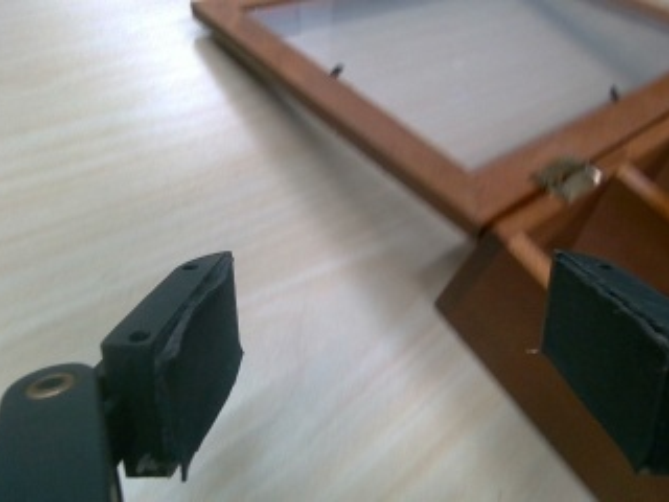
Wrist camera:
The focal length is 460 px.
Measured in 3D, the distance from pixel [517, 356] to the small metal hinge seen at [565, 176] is 0.063 metres.
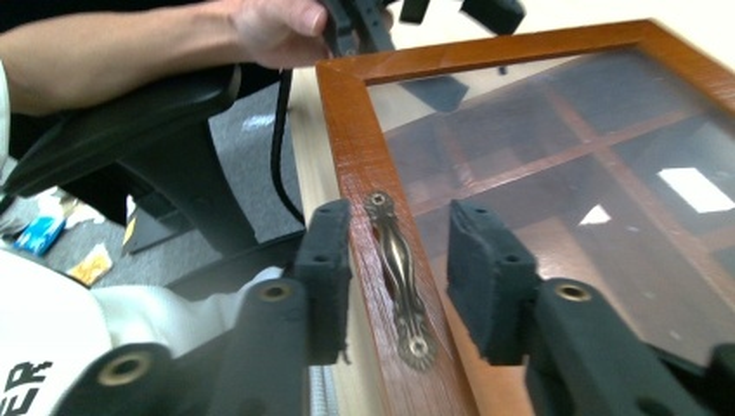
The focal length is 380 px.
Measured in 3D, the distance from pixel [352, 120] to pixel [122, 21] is 0.281 metres.
